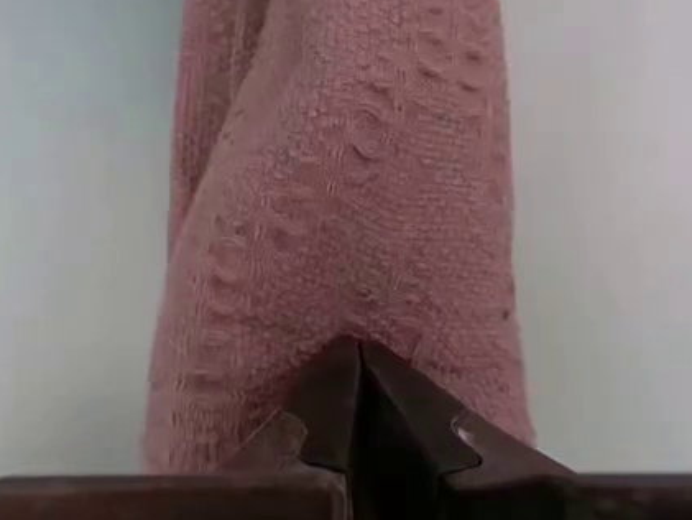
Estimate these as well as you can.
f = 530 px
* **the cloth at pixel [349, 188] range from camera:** 105 mm
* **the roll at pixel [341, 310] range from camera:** 104 mm
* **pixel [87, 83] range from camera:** 152 mm
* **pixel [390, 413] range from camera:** 77 mm
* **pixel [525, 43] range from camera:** 176 mm
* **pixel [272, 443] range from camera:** 64 mm
